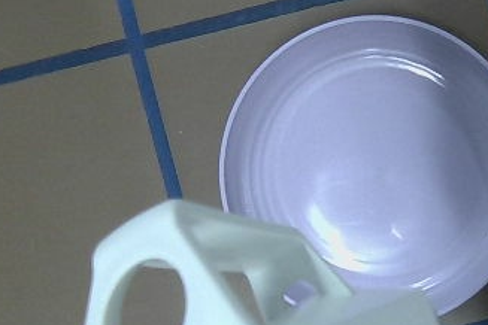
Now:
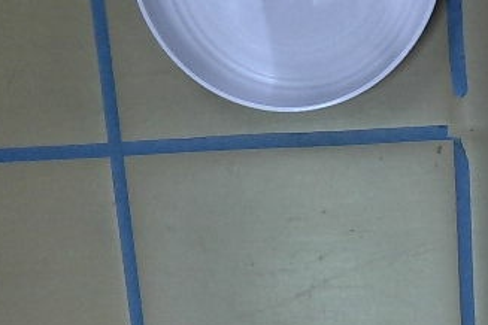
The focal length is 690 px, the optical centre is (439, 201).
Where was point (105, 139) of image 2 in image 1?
out of view
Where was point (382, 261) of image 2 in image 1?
out of view
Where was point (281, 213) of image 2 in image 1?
out of view
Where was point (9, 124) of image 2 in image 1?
out of view
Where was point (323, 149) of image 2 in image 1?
out of view
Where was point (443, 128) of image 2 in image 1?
out of view
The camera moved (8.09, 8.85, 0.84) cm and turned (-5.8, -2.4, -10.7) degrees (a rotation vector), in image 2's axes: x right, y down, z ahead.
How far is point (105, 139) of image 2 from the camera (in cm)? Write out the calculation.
Match in image 1: out of view, so can't triangulate
Depth by eye ~ 47.8 cm
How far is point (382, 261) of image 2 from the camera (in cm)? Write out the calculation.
Match in image 1: out of view, so can't triangulate
Depth by eye ~ 48.0 cm
